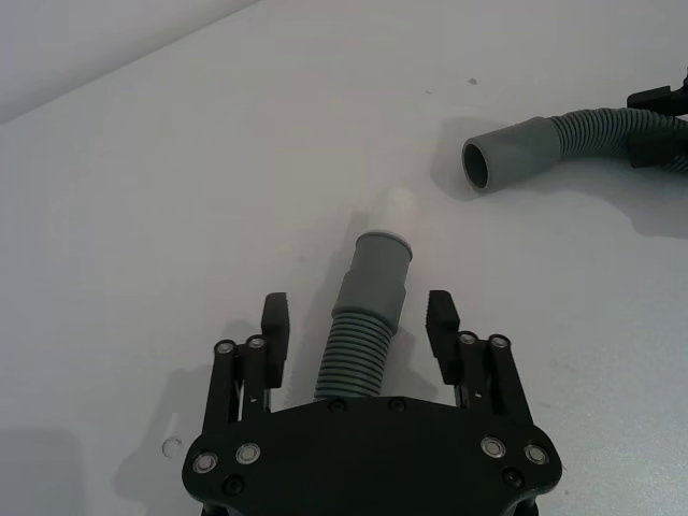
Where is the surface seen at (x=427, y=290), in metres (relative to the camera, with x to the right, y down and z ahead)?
(0.037, 0.013, 0.184)

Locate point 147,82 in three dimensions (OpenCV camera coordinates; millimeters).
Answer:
(-121, -110, 261)

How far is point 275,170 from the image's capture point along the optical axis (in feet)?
0.714

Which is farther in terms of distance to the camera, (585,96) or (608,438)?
(585,96)

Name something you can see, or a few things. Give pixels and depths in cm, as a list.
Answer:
- smooth grey cuff (383, 264): 16.4 cm
- plain cuff (503, 153): 19.5 cm

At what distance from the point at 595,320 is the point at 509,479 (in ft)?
0.379

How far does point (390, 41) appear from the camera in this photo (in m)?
0.278

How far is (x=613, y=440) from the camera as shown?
0.156m

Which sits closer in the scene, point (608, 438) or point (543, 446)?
point (543, 446)

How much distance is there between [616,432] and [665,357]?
0.043 meters

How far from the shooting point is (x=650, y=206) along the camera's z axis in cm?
21.6

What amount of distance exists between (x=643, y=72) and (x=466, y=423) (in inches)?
11.68

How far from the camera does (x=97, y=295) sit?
18.2 centimetres

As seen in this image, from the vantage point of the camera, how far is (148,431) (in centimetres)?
15.5

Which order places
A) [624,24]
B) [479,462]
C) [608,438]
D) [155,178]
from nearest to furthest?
[479,462] → [608,438] → [155,178] → [624,24]

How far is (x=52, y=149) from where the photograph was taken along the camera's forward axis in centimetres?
23.5

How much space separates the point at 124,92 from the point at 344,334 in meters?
0.216

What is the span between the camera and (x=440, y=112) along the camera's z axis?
24.5cm
